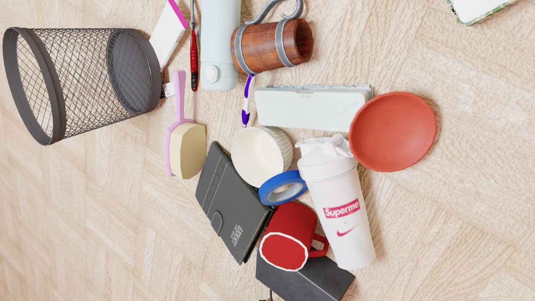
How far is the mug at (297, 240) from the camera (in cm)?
69.2
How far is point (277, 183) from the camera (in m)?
0.664
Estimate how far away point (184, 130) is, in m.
0.762
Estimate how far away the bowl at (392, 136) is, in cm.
54.9
